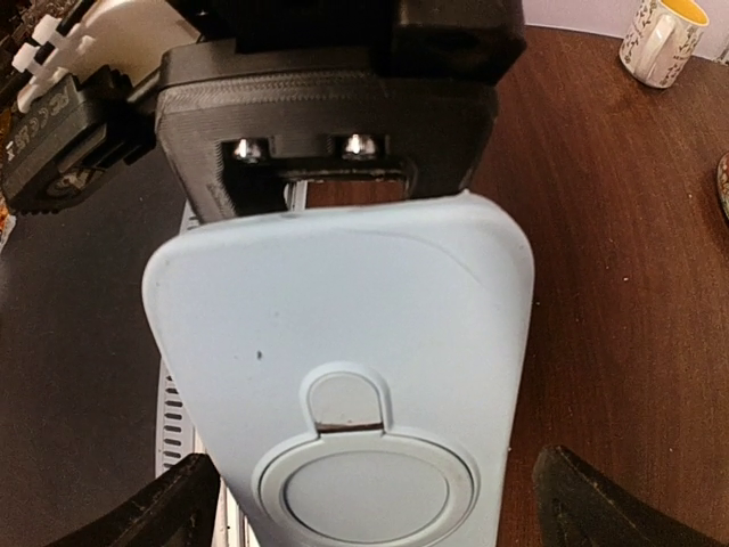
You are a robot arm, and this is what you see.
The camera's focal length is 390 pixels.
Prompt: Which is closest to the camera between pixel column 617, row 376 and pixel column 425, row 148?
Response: pixel column 425, row 148

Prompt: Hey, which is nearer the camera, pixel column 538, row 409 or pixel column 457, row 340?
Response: pixel column 457, row 340

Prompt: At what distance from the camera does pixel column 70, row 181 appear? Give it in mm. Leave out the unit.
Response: 92

